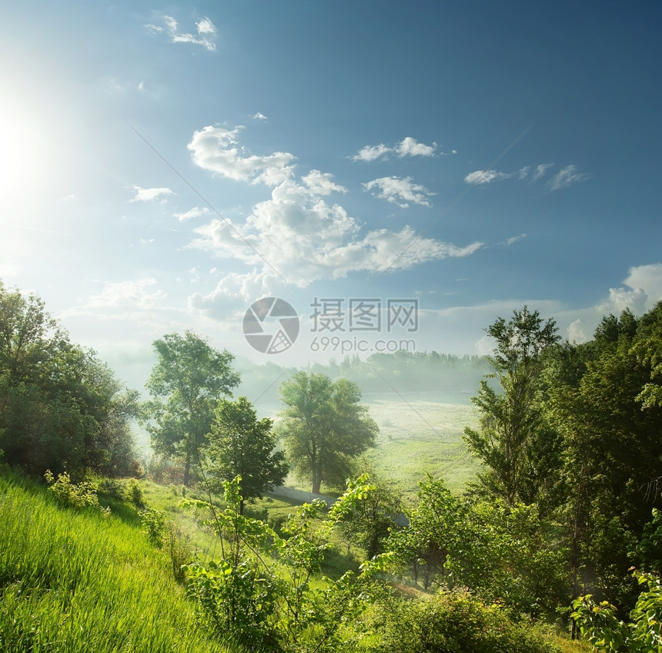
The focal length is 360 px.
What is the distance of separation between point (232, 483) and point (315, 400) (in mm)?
43014

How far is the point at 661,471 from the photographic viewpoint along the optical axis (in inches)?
671

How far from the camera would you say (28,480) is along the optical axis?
1005 cm

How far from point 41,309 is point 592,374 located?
32498 mm

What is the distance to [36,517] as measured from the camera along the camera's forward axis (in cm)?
496

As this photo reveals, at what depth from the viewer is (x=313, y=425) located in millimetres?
46562

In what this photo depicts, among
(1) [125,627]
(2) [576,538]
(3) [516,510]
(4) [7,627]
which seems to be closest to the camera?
(4) [7,627]

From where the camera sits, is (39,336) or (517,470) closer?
(517,470)

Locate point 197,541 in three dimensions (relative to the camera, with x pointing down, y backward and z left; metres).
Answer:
(5.60, -9.27, 3.48)

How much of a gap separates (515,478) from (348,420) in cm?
3123

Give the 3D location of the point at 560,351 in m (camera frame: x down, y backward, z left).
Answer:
(2.64, -37.50, -24.21)

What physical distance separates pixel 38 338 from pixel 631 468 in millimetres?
34206

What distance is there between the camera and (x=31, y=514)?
4.86 m

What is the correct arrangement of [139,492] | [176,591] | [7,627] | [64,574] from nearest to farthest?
[7,627]
[64,574]
[176,591]
[139,492]

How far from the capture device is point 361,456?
49688 millimetres

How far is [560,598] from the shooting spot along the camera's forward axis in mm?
16016

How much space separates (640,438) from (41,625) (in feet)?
74.4

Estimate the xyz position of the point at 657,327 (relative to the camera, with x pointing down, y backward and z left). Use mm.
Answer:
(53, -16188, -14863)

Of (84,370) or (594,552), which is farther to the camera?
(84,370)

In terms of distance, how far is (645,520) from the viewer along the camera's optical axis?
17.4 metres

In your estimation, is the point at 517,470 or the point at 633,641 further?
the point at 517,470

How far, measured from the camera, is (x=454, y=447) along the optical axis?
76688 mm

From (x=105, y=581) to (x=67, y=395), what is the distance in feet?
70.4
